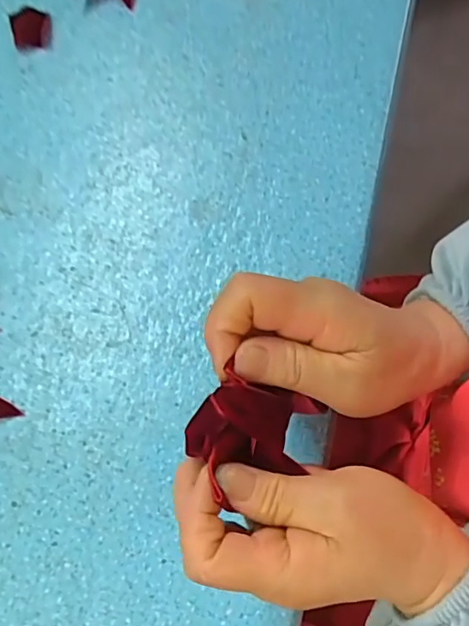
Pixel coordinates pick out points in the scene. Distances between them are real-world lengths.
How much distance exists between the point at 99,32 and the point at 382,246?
43.30 inches

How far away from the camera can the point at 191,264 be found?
0.365 metres

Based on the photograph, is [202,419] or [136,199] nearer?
[202,419]

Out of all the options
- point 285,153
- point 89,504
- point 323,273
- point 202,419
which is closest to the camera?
point 202,419

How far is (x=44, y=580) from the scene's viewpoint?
0.303 m

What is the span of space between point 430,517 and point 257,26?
36.6cm

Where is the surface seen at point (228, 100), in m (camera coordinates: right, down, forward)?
(-0.001, -0.142, 0.408)

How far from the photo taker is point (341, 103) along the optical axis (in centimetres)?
39.7

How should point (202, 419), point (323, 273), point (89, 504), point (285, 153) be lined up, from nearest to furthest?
point (202, 419), point (89, 504), point (323, 273), point (285, 153)

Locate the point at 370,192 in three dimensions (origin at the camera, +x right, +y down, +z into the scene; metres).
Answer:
(0.092, -0.077, 0.369)

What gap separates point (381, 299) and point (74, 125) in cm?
27.0

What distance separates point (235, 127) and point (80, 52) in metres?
0.128

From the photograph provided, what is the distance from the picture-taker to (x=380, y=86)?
40.1 centimetres

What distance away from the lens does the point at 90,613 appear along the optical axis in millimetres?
293

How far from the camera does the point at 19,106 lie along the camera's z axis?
425 millimetres

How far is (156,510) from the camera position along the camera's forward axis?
1.020ft

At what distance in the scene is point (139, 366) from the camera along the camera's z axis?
344 millimetres

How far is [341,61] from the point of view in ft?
1.345

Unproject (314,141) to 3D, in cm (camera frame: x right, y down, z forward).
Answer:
(5.7, -11.3, 39.0)

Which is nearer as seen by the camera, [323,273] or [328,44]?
[323,273]

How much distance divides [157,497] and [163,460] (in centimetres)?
2.2

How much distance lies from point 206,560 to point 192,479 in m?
0.039
